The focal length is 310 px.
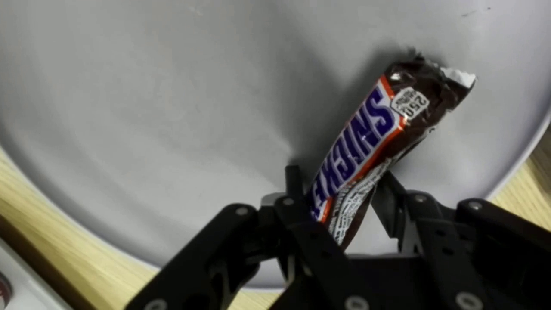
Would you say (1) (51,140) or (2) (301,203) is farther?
(1) (51,140)

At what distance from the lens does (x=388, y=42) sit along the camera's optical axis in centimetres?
13.8

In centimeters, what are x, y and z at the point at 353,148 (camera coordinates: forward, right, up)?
(13.8, 3.3, 0.1)

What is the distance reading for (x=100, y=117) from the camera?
16.3 centimetres

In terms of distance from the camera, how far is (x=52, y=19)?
141mm

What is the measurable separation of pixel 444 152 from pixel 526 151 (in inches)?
1.30

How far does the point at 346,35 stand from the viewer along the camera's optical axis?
137 millimetres

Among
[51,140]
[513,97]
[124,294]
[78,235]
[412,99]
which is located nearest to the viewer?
[412,99]

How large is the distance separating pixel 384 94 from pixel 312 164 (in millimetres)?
58

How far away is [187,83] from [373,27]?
89 mm

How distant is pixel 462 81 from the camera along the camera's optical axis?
121 millimetres

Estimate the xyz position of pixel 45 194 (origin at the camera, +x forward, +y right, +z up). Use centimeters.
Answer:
(17.2, -12.7, -2.4)

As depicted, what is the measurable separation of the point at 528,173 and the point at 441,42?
0.092 meters

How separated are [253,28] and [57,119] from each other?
11.3 centimetres

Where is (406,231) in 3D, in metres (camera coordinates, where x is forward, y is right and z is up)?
(0.115, 0.047, -0.029)

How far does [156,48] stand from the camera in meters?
0.145

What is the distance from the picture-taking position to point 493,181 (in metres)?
0.155

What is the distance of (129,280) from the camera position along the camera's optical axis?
8.93 inches

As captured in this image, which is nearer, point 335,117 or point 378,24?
point 378,24

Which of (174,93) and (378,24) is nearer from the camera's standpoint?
(378,24)

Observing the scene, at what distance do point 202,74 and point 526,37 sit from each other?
0.141 metres

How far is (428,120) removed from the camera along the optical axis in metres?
0.122

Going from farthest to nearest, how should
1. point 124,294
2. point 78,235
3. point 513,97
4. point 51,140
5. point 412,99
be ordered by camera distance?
point 124,294, point 78,235, point 51,140, point 513,97, point 412,99
